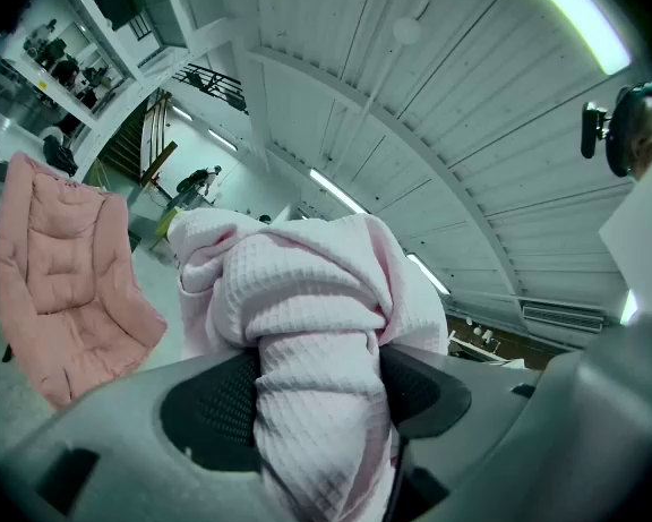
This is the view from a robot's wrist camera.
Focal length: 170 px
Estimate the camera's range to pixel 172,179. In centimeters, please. 330.5 cm
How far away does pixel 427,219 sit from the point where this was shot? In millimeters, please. 2239 mm
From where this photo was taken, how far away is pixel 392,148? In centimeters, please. 166.0 cm
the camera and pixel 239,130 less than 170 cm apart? no
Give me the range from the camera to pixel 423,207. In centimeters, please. 210.3 cm
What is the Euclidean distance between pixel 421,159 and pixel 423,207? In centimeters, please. 88.1 cm
